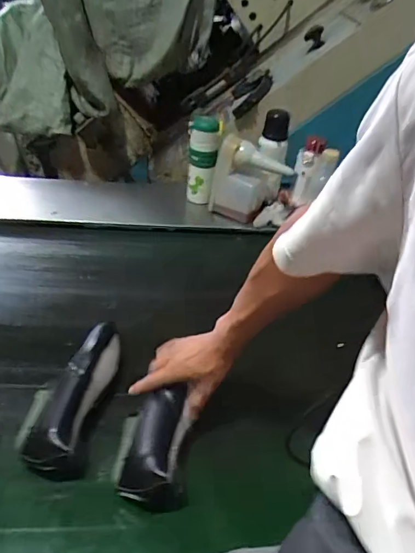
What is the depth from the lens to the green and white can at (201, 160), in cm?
113.2
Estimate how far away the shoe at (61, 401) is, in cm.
69.1
